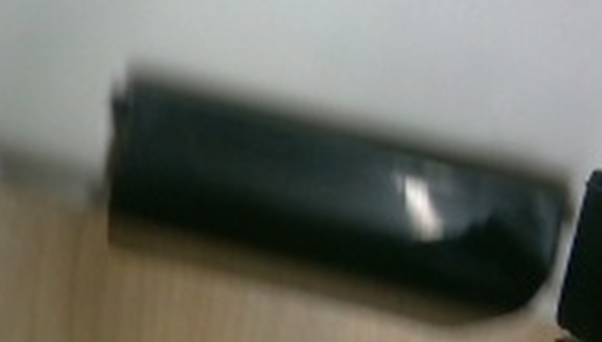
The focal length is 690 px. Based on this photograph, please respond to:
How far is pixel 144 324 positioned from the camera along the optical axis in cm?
24.3

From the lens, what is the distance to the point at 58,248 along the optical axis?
237 mm

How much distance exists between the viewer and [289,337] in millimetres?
252

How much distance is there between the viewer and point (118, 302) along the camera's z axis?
0.241 meters

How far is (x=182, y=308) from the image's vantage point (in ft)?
0.805
